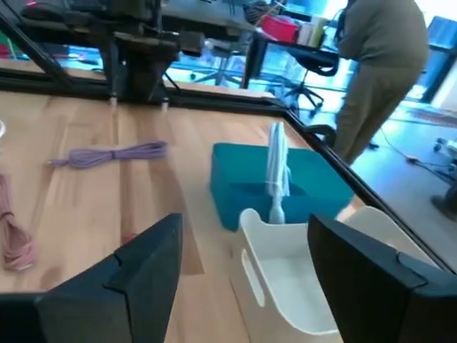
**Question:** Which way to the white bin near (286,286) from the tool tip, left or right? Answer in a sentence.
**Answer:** Pretty sure it's right.

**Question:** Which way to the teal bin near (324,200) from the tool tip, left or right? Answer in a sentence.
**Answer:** Pretty sure it's right.

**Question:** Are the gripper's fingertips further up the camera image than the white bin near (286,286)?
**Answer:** Yes.

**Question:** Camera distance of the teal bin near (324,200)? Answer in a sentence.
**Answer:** It's 15.9 inches away.

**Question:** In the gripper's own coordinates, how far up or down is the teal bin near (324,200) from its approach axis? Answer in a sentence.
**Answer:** It's 4.8 inches down.

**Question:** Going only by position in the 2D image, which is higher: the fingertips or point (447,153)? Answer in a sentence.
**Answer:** In the 2D image, point (447,153) appears higher than the fingertips.

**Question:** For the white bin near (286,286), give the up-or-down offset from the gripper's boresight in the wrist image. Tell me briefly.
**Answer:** Estimate: 7.5 inches down.

